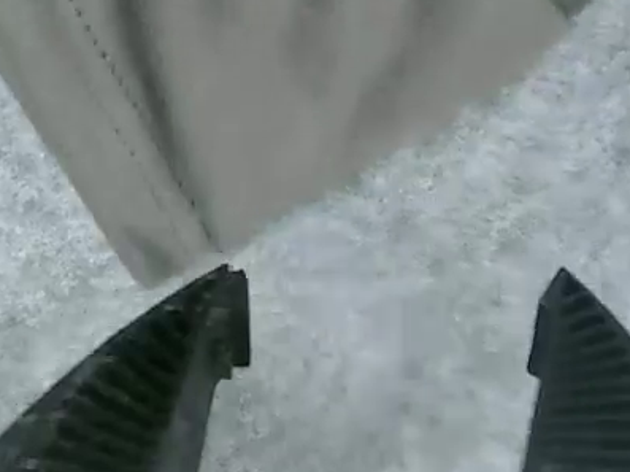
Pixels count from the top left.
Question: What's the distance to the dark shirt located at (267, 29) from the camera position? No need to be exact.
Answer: ~16 cm.

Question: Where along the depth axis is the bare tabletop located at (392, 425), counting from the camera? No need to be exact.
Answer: ~21 cm.

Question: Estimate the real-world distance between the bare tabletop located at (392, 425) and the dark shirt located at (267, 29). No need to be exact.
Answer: ~12 cm.

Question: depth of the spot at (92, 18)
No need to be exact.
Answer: ~15 cm.

